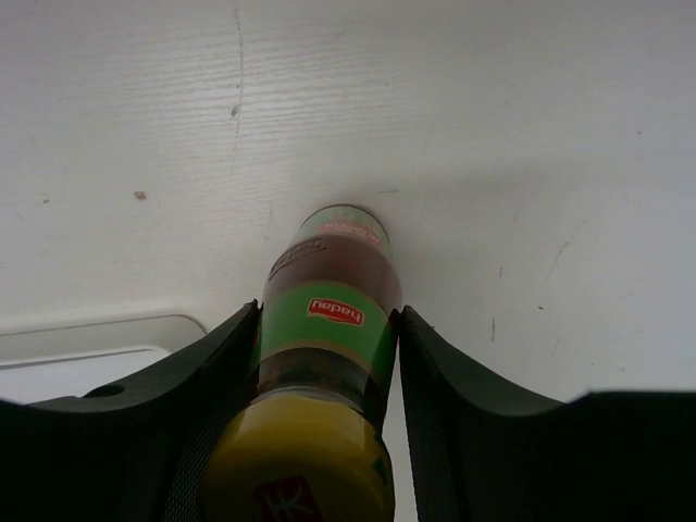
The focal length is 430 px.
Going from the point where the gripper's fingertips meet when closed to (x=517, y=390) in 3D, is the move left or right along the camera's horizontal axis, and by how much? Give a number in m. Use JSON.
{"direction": "right", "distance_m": 0.038}

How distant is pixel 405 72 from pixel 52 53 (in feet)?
0.62

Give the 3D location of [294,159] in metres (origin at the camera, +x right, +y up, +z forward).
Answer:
(-0.031, 0.062, 0.243)

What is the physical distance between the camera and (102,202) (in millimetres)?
248

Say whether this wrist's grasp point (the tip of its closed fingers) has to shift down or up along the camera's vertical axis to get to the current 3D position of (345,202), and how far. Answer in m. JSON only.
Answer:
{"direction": "up", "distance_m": 0.054}

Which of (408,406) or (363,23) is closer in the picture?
(408,406)

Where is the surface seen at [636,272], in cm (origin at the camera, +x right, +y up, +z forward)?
(18.0, -0.3, 26.3)

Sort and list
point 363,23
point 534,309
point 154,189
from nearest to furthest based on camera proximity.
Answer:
point 363,23 → point 154,189 → point 534,309

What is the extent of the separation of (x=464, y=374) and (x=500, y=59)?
20.5 cm

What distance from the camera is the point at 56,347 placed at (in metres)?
0.26

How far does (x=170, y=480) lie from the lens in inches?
2.93

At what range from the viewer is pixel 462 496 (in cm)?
7.0

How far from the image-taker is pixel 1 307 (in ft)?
0.87

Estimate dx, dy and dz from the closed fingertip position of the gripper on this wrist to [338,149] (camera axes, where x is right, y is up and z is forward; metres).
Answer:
(0.001, 0.084, 0.092)

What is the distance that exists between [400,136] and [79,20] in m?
0.18

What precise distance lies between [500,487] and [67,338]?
282mm

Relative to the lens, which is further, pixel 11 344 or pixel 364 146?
pixel 11 344

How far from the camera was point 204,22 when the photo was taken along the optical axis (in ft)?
0.73

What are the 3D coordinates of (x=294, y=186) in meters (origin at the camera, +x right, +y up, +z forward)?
(-0.031, 0.047, 0.247)

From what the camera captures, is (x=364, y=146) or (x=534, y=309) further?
(x=534, y=309)

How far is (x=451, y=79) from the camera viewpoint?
9.14 inches

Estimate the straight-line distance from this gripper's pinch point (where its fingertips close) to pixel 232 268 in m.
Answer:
0.13

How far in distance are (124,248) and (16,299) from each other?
0.08 m

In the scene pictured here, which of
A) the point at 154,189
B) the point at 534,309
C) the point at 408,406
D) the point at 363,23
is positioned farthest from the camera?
the point at 534,309

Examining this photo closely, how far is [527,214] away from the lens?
25.3 cm

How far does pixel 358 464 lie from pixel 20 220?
0.27 m

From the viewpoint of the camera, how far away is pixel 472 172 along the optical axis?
0.807ft
